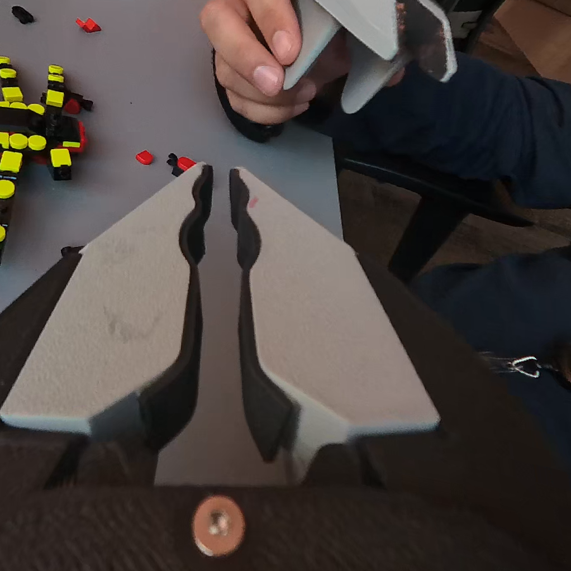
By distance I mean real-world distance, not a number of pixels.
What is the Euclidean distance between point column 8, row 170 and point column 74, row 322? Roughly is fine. 142 mm
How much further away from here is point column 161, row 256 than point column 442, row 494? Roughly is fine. 28 mm
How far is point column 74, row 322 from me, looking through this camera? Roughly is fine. 77 mm
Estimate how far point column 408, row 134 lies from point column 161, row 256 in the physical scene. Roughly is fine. 353 mm
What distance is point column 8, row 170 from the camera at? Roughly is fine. 177 mm
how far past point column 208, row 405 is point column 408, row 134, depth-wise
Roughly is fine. 211 mm
